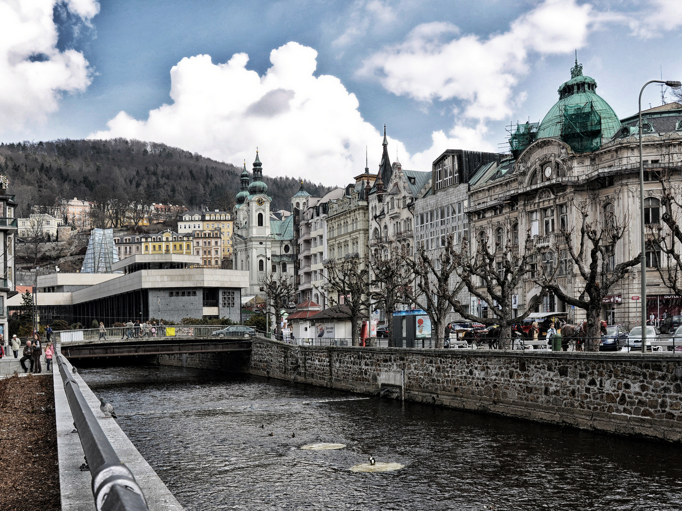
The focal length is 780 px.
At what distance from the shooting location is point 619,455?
21.1 m

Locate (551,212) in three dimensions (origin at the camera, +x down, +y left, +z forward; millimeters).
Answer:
(-3530, -17158, 62886)

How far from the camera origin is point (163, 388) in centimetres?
4846

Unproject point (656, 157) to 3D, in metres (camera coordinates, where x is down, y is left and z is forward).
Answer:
(-7.18, -23.14, 56.53)

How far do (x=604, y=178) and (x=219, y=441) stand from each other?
138 ft

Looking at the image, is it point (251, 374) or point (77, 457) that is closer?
point (77, 457)

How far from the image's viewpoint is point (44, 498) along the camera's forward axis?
9261 millimetres

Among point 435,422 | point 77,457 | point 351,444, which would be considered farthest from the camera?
point 435,422

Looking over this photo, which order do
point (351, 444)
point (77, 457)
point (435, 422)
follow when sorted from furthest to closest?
point (435, 422) → point (351, 444) → point (77, 457)

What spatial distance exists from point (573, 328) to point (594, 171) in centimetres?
2414

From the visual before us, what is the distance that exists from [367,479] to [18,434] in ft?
27.2

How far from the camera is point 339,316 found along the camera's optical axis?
2126 inches

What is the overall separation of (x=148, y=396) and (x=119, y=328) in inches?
750

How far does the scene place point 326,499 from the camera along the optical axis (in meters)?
17.2

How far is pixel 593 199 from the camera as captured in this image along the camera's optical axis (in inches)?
2350

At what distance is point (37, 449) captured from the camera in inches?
503

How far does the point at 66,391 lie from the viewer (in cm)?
1169

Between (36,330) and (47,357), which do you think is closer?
(47,357)

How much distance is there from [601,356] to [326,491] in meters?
11.6

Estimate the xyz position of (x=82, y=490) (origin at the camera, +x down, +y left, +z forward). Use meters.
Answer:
(2.21, 2.43, 7.33)

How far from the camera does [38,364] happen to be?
3957 centimetres

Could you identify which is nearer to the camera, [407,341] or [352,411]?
[352,411]

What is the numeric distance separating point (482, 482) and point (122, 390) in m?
33.4
